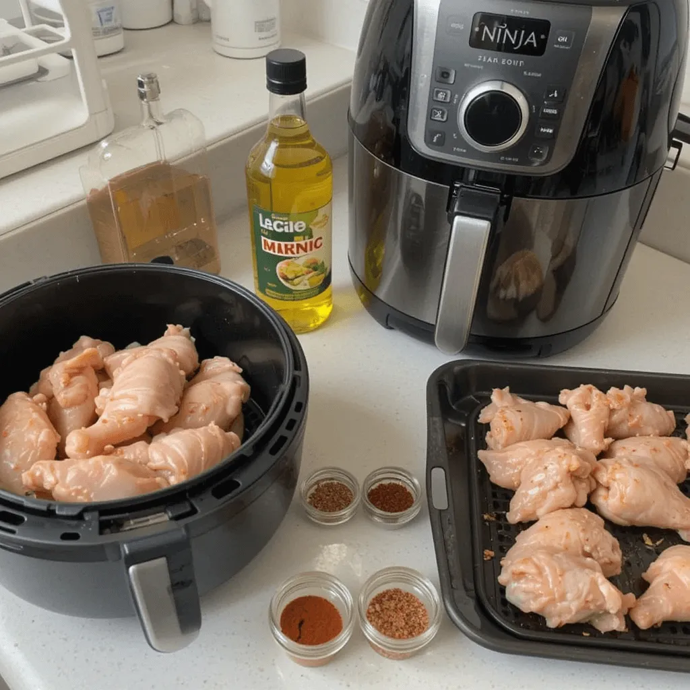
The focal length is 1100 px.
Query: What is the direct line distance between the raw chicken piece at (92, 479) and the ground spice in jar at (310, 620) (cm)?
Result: 17.8 centimetres
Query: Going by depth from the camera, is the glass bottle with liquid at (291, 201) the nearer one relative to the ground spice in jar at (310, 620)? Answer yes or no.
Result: no
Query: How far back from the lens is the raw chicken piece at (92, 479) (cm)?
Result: 74.1 centimetres
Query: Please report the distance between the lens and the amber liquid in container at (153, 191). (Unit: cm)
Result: 101.7 centimetres
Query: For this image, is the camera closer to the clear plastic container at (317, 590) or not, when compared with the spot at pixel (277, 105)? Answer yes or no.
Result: yes
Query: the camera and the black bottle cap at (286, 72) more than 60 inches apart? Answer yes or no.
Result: no
